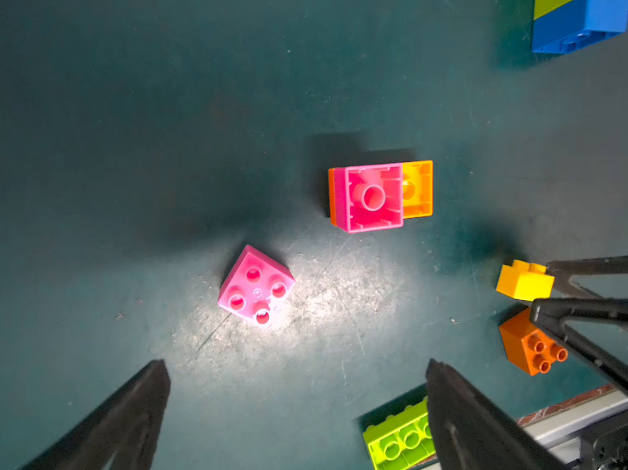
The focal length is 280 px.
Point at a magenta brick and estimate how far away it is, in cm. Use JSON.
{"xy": [258, 285], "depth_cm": 14.8}
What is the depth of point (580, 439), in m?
0.244
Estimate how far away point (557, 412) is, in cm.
23.5
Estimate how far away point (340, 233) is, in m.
0.173
